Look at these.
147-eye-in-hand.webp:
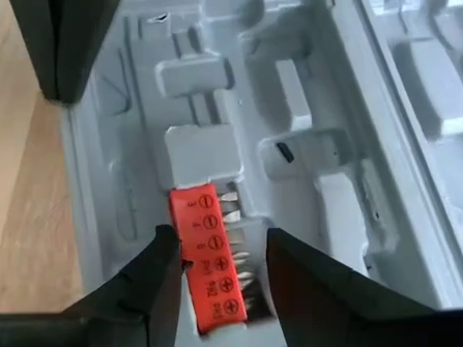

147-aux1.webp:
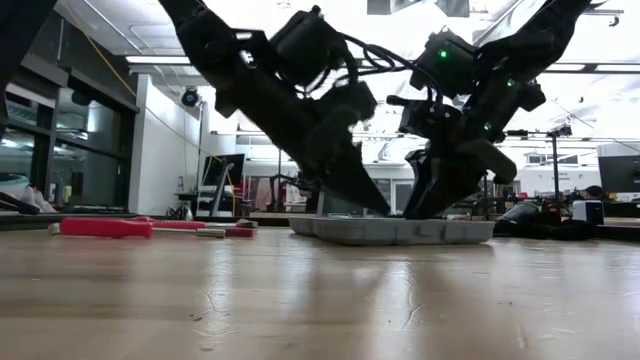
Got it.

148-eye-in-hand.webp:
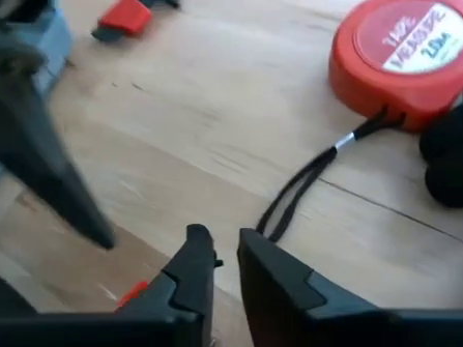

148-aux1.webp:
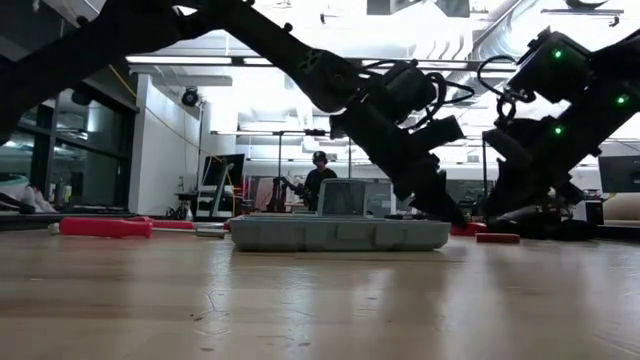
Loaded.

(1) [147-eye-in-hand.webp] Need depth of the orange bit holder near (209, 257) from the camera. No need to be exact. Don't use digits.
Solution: Eleven centimetres.
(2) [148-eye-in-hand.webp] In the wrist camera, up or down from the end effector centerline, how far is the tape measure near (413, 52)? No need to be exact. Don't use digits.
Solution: Up by six centimetres.
